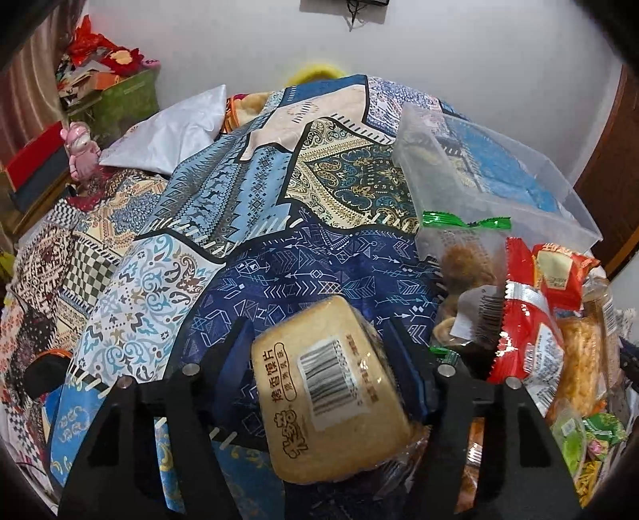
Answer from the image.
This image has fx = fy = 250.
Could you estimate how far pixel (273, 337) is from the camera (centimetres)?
10.6cm

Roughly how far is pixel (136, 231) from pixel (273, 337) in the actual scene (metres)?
0.430m

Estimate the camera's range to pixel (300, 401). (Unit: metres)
0.081m

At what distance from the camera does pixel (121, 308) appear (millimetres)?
132mm

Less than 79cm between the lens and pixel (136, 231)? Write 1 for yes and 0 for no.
1

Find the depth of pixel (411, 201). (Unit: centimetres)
23.3cm

